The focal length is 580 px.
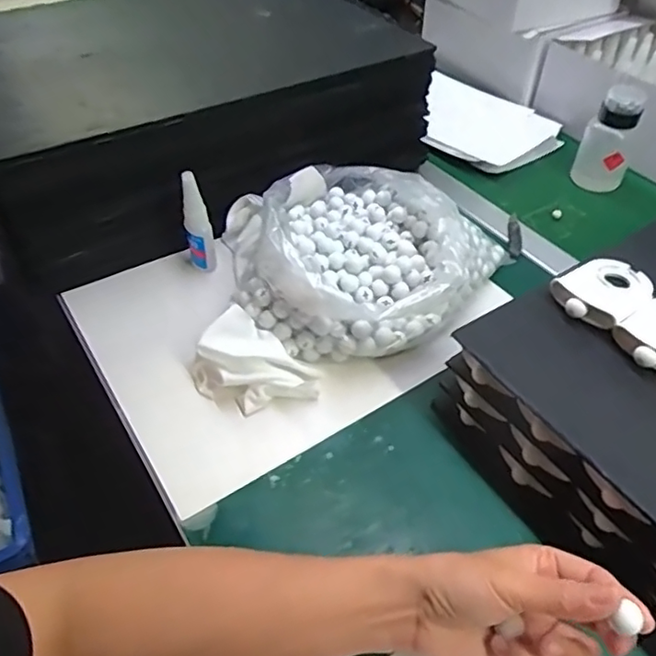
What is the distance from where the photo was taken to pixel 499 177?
0.766 m

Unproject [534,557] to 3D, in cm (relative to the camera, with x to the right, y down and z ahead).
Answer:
(12.3, 13.6, 34.7)

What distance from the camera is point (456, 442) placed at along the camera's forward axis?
0.471m

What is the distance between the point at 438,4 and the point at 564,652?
3.077 ft

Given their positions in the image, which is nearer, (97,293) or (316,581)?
(316,581)

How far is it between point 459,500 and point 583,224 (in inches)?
16.32

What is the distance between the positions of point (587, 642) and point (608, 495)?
94 mm

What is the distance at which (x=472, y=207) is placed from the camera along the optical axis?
0.771 m

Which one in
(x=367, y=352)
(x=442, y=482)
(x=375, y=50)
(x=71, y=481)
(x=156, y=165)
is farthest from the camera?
(x=71, y=481)

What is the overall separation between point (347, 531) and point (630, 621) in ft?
0.625

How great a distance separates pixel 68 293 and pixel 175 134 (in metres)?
0.189

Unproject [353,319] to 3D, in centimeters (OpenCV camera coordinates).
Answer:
(2.2, -0.7, 48.9)

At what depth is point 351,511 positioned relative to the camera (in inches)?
17.08

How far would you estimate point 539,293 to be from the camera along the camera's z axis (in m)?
0.466

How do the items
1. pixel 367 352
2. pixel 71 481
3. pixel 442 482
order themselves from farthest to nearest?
pixel 71 481 → pixel 367 352 → pixel 442 482

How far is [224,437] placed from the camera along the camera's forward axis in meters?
0.638

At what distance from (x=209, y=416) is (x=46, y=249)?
9.30 inches

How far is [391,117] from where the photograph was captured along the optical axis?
694 millimetres

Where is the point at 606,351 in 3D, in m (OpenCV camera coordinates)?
(0.210, 0.018, 0.436)

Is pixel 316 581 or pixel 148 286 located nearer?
pixel 316 581

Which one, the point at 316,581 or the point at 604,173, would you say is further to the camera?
the point at 604,173

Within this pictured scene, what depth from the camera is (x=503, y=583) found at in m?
0.315

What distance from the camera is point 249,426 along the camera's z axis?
0.642 meters
